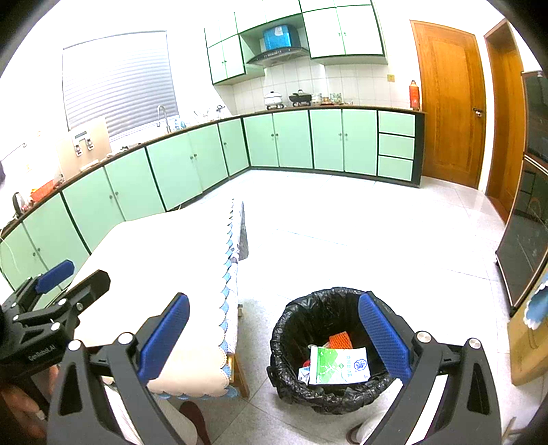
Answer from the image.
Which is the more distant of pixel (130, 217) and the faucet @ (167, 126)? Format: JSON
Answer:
{"value": "faucet @ (167, 126)"}
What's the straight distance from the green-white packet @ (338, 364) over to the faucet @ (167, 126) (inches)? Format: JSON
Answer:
{"value_in": 104.1}
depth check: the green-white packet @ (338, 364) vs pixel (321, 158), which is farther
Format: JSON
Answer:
{"value": "pixel (321, 158)"}
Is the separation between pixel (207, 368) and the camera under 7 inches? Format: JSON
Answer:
{"value": false}
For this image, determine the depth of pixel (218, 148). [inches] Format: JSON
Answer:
{"value_in": 88.3}
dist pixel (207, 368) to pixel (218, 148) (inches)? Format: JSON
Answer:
{"value_in": 94.3}
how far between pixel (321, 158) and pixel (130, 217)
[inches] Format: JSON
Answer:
{"value_in": 80.9}
